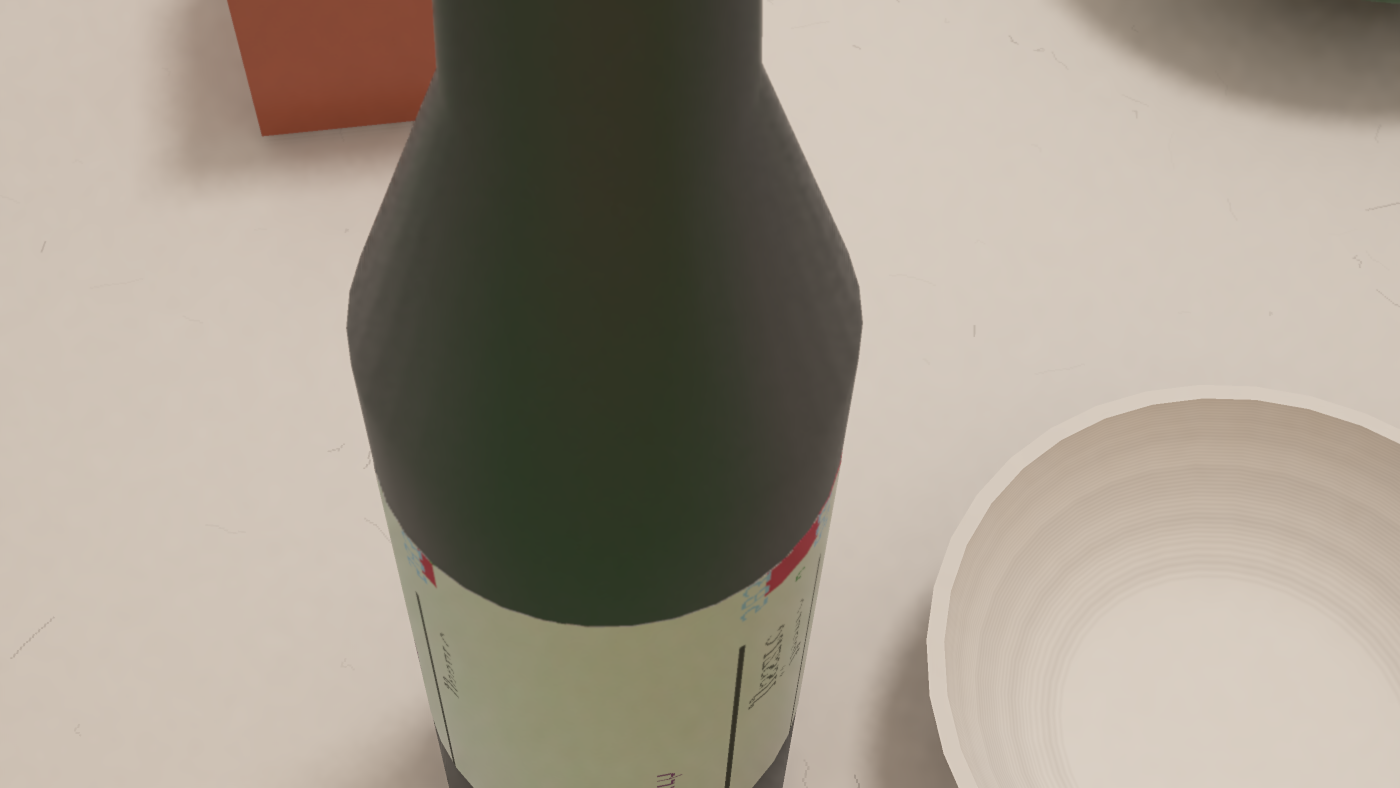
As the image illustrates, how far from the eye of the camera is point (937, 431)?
14.65 inches

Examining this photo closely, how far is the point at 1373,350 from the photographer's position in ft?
1.266

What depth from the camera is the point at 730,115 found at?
0.574ft

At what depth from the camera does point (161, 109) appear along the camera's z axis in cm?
41.2

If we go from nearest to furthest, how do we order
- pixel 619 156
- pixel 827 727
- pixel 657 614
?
pixel 619 156
pixel 657 614
pixel 827 727

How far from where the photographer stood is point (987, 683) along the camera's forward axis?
327 millimetres

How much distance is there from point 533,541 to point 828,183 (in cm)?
21.6

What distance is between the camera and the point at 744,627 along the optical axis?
233 millimetres

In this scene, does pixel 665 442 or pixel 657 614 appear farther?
pixel 657 614

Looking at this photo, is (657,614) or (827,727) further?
(827,727)

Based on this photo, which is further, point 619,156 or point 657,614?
point 657,614

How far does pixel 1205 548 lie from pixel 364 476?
0.162m

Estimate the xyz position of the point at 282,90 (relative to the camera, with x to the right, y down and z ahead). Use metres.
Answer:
(-0.089, -0.065, 0.396)

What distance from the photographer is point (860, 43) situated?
0.429 meters

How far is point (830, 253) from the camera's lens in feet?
0.672

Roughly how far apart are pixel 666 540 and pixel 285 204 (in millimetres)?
220

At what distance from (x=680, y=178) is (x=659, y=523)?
43 mm

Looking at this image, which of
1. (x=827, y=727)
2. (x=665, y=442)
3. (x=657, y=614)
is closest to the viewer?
(x=665, y=442)

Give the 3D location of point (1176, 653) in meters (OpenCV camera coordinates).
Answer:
(0.088, 0.048, 0.342)

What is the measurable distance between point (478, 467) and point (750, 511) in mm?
31

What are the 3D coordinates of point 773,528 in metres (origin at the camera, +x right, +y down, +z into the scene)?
(0.009, 0.016, 0.215)

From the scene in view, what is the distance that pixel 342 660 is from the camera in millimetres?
341

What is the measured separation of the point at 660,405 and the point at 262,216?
0.228m
